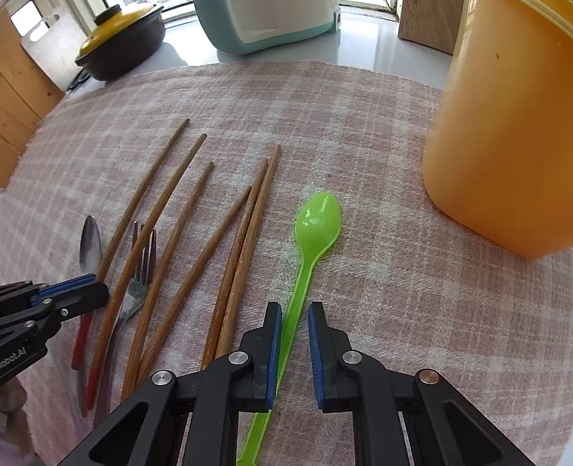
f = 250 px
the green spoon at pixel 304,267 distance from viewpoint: 130mm.
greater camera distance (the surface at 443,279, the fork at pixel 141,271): The fork at pixel 141,271.
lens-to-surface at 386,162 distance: 152mm.
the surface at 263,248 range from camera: 141mm.
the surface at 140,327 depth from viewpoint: 126mm.
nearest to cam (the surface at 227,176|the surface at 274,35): The surface at 227,176.
